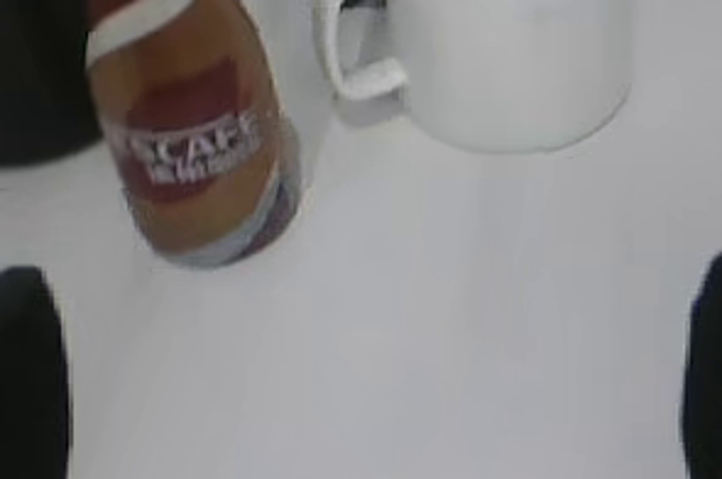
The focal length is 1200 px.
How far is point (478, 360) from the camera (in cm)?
36.0
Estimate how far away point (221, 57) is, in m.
0.354
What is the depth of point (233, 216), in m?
0.384
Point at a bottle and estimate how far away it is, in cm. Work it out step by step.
Pixel: (194, 123)
Opposite edges: (89, 56), (241, 7)
Apparent span = sqrt((241 - 89)**2 + (56 - 7)**2) = 160 px
Actual span ~ 4.6 cm
Depth = focal length * actual span / apparent span = 1200 * 4.6 / 160 = 34.5 cm
